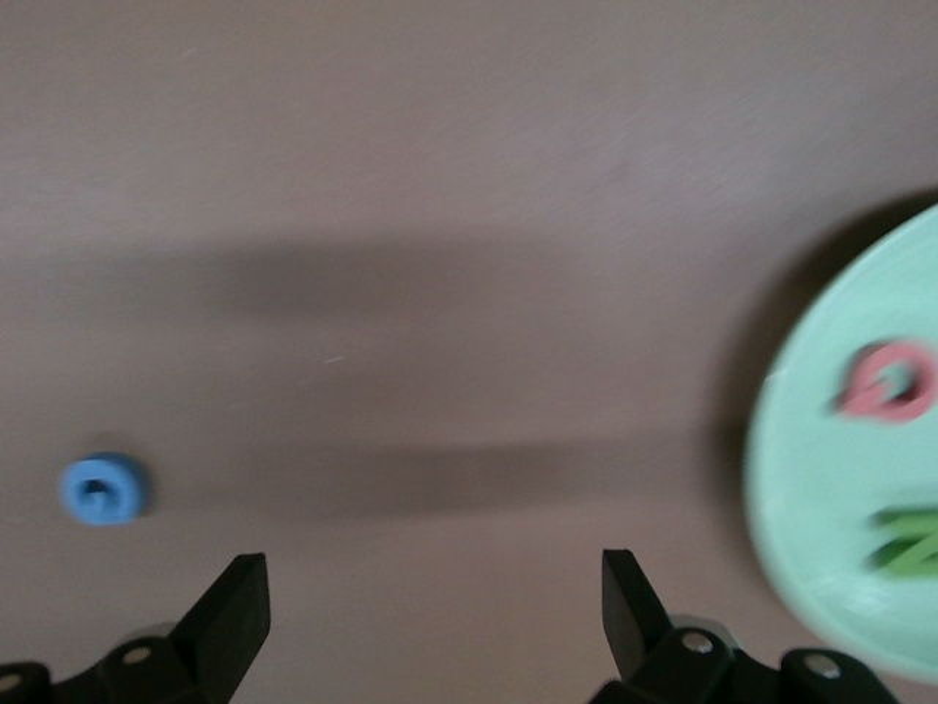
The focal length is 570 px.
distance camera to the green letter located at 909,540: 23.9 cm.
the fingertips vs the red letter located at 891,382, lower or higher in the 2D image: Lower.
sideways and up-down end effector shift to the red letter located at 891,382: 17.8 cm to the right and 4.2 cm up.
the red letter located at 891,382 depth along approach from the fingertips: 6.3 cm.
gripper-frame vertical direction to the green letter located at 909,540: Down.
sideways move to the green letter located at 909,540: 19.7 cm to the right.
